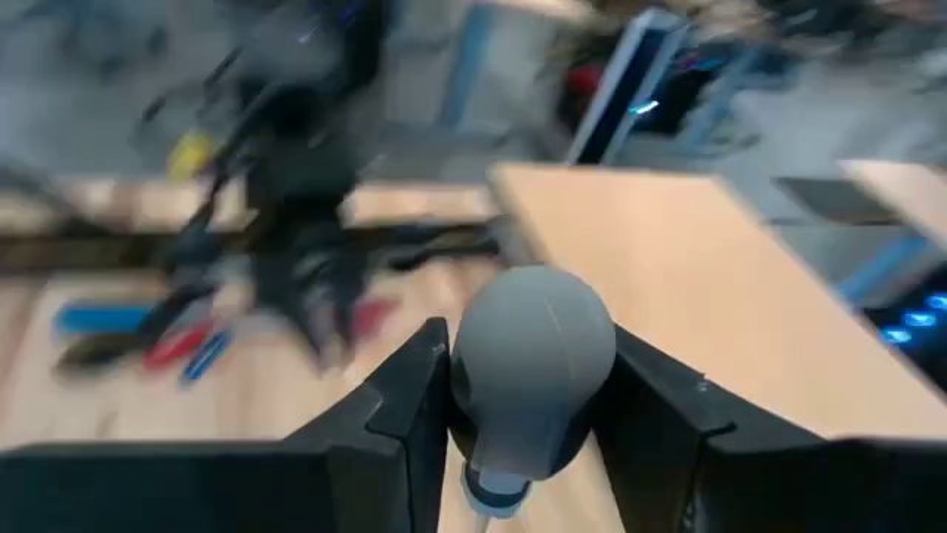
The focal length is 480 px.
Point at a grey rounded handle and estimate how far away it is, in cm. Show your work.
Pixel: (536, 356)
Endpoints: (451, 364), (589, 418)
Size in pixels = √((589 - 451)² + (418 - 364)²) = 148 px
Actual size ≈ 2.6 cm
Depth = focal length × actual size / size in pixels = 480 × 2.6 / 148 = 8.4 cm
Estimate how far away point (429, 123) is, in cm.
248.0
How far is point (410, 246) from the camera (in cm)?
77.7
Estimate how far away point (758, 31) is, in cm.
265.4
